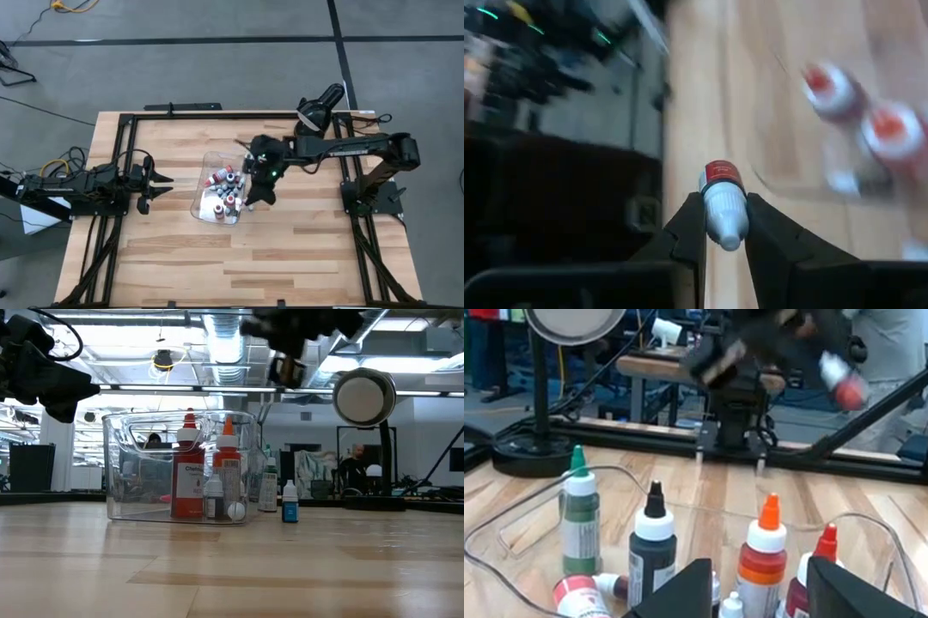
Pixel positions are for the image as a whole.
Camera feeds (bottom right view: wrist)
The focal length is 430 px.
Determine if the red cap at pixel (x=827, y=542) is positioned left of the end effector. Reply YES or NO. NO.
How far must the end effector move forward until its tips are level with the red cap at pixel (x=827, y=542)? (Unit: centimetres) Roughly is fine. 15
